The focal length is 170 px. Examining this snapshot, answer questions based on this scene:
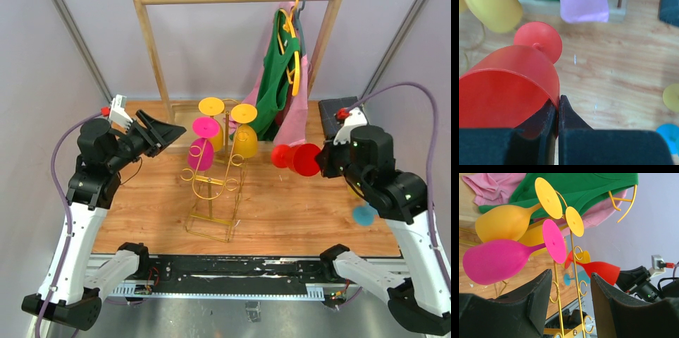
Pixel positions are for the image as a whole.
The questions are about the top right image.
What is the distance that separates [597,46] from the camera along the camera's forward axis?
0.495 meters

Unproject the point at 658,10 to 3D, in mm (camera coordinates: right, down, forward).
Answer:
(257, -208, 493)

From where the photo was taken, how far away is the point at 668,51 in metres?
0.475

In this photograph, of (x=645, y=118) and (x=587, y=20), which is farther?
(x=645, y=118)

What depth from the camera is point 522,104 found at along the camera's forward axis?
0.177 metres

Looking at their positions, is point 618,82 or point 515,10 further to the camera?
point 618,82

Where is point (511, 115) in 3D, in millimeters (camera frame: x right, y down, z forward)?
(-56, 32, 167)

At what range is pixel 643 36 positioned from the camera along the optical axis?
0.487 m

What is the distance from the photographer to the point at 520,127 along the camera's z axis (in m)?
0.082

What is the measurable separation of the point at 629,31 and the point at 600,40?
0.087 meters

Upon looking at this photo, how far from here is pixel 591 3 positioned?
29.7 centimetres

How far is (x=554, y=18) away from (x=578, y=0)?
0.244 m

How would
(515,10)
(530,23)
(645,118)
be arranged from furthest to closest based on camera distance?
1. (645,118)
2. (515,10)
3. (530,23)

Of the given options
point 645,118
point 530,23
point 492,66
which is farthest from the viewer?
point 645,118

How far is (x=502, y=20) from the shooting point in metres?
0.307

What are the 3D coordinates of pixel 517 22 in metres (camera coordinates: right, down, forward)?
(-0.101, -0.117, 0.334)

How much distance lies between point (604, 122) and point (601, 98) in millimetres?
64

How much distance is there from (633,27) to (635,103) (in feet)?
0.709

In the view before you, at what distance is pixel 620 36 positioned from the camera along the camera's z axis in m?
0.493

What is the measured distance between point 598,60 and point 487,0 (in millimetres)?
315

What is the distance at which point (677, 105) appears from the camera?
17.81 inches

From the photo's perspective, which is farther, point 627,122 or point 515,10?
point 627,122
